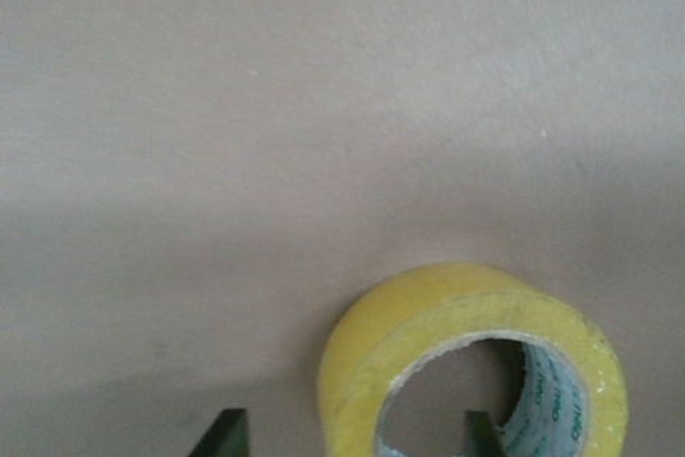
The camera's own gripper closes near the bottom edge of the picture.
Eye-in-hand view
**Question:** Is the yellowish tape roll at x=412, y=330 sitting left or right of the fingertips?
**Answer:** right

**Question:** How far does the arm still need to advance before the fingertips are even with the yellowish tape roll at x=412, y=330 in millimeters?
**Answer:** 6 millimetres

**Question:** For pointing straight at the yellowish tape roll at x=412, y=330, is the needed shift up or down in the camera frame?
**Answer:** up

